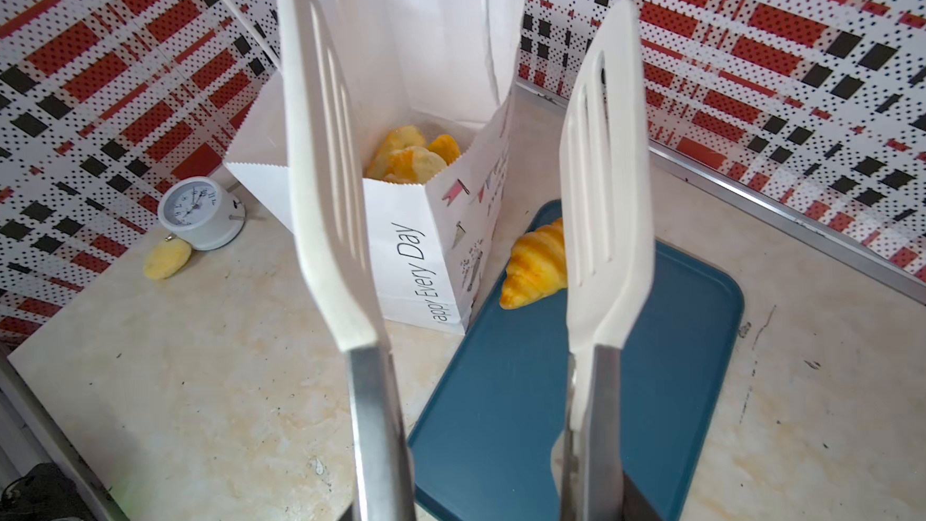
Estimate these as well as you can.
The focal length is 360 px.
The along-axis distance from the fingertips to the white paper bag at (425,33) works out to 31.8 centimeters.
With the gripper as reference, the white paper bag sits to the left.
Measured at the fingertips, my distance to the teal tray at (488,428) is 30.9 centimeters.
For the fingers to line up with the golden croissant-like fake bread at (537,268), the hand should shift 5.4 centimeters to the right.
Measured in the wrist cam image, the white paper bag's vertical distance from the end effector's aim line is 13.3 centimeters up.
